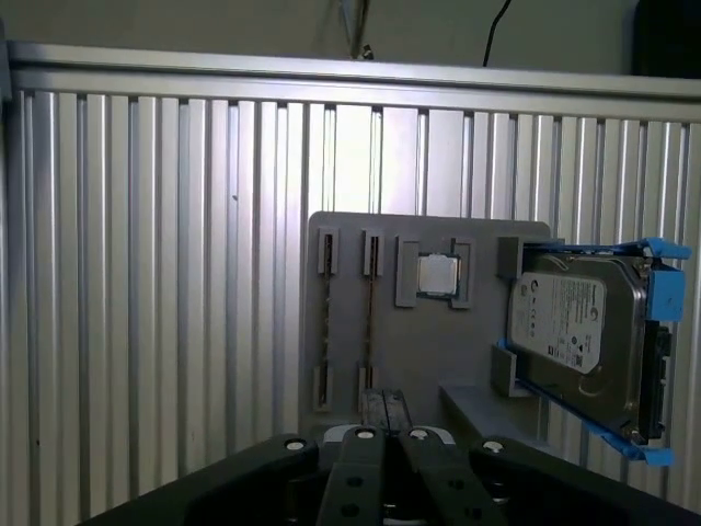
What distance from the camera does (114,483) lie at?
362 millimetres

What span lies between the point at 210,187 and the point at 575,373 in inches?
11.85

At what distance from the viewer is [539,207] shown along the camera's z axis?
1.225ft

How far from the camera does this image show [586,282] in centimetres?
26.4

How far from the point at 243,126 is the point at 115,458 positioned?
0.30 meters

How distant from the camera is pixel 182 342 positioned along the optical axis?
0.36 metres

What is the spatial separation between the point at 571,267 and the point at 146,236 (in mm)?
320

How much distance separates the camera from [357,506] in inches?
3.04

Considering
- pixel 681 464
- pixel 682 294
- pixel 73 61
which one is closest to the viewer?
pixel 682 294

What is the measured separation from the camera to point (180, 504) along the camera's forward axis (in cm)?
7.9

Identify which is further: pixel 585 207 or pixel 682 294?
pixel 585 207

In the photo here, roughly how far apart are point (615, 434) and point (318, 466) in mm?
217

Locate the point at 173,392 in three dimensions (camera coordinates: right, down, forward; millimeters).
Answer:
(-149, 105, 361)

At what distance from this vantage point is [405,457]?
105 mm

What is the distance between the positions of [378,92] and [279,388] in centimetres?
26.2

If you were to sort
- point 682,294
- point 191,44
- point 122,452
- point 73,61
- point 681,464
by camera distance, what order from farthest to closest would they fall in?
point 191,44 → point 681,464 → point 122,452 → point 73,61 → point 682,294

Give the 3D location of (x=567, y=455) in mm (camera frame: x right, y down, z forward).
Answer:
(197, 170, 390)

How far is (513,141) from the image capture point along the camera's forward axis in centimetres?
37.4

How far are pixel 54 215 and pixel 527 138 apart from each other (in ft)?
1.31

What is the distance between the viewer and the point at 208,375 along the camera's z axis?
1.192 ft

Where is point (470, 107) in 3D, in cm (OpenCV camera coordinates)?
(10.1, -13.6, 36.5)

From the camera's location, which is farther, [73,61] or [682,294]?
[73,61]

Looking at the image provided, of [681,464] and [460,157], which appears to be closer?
[460,157]
